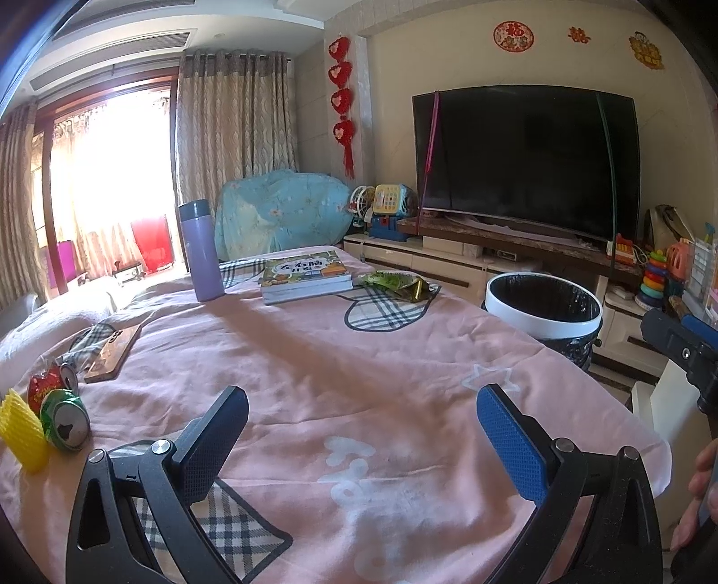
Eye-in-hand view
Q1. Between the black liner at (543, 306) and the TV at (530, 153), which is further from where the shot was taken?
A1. The TV

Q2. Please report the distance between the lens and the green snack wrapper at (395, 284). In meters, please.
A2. 0.453 m

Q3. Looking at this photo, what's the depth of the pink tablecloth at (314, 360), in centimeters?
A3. 30.5 cm

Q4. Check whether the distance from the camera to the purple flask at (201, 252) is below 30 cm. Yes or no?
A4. No

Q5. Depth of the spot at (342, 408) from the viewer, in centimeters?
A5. 23.6 cm

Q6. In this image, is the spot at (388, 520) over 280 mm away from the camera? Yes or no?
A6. No

